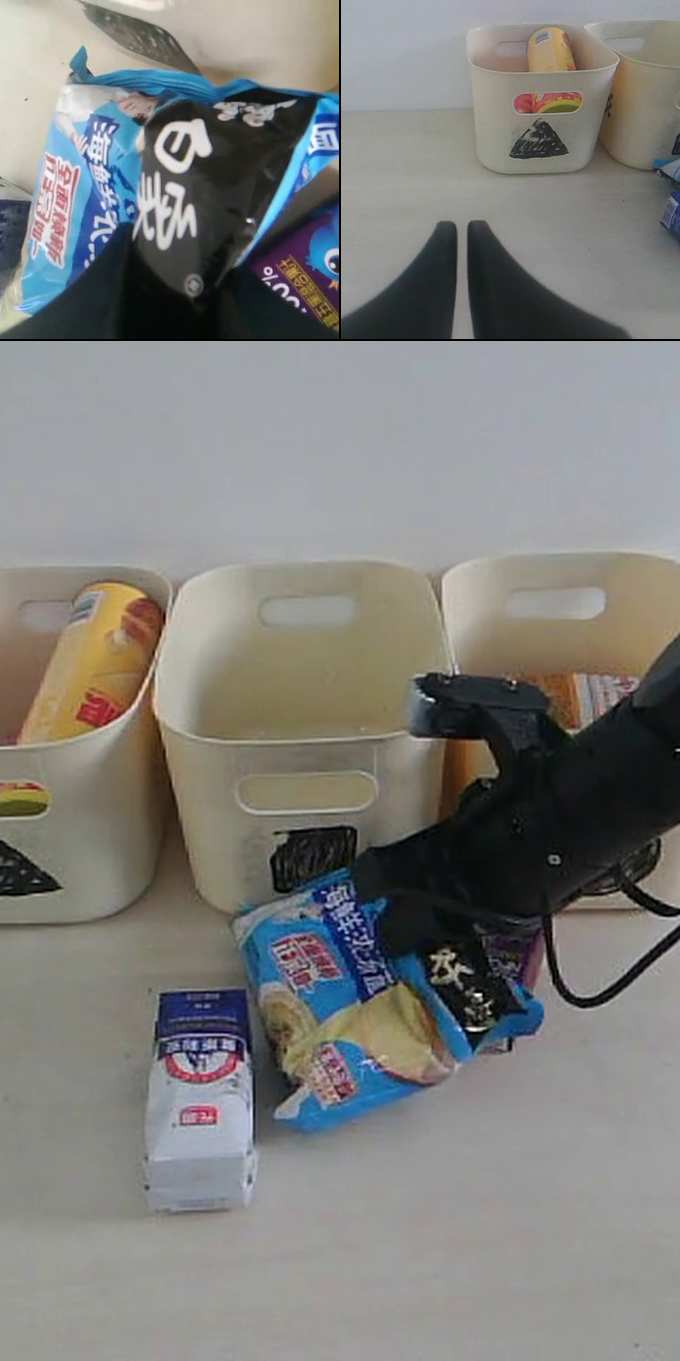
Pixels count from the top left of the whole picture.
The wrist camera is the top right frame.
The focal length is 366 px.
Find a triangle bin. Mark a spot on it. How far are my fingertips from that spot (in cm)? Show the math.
Where the fingertips would meet: at (468, 259), depth ≈ 12.0 cm
Triangle bin: at (487, 111), depth ≈ 44.6 cm
Ahead = object depth − fingertip depth = 44.6 − 12.0 = 32.6 cm
Right of the fingertips ≈ 2.8 cm
Down from the fingertips ≈ -9.3 cm
Distance = √(ahead² + right² + down²) = √(32.6² + 2.8² + (-9.3)²) = 34.0 cm
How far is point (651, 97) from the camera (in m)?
0.429
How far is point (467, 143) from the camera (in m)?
0.582
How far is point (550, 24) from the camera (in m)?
0.605
